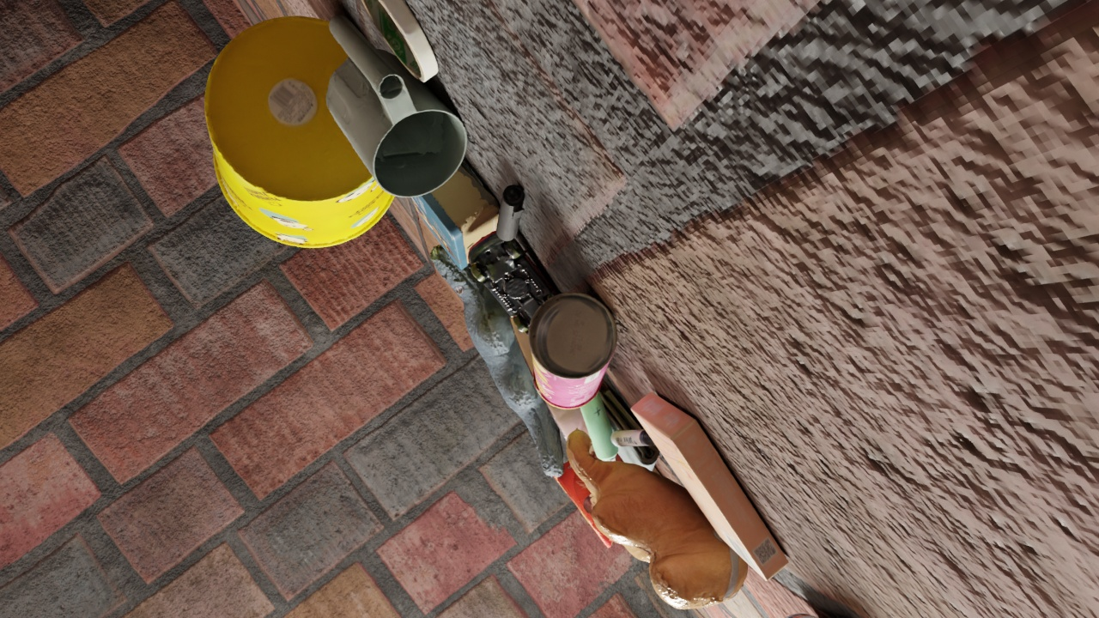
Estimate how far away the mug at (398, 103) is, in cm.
63.9
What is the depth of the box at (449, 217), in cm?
79.7
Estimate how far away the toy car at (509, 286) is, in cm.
76.4
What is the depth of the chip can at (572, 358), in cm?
70.5
